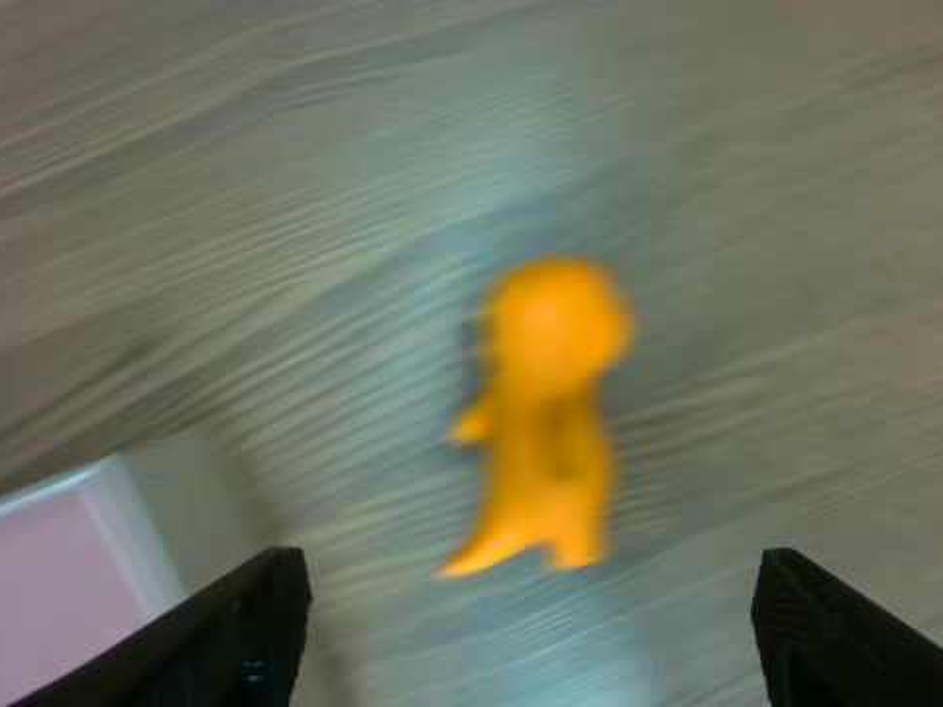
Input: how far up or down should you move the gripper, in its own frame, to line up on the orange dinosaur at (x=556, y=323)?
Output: Down 3.5 centimetres.
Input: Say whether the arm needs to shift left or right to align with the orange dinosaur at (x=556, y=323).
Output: right
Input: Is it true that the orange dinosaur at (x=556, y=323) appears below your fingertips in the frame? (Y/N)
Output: N.
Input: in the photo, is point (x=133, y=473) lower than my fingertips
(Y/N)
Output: N.
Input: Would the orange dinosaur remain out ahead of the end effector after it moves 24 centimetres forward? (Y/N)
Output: N.
